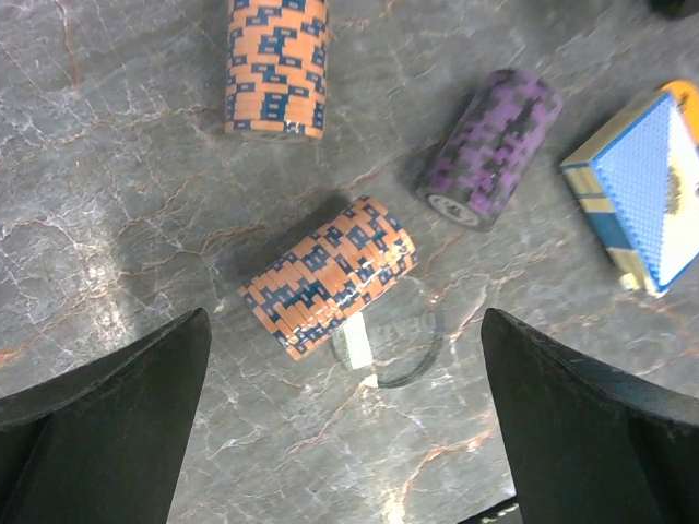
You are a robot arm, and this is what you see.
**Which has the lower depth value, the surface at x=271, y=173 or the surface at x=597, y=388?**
surface at x=597, y=388

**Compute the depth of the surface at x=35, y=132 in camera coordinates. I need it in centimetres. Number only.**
18.2

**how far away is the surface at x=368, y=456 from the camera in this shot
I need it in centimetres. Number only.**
24.4

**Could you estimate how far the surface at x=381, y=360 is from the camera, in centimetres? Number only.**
23.6

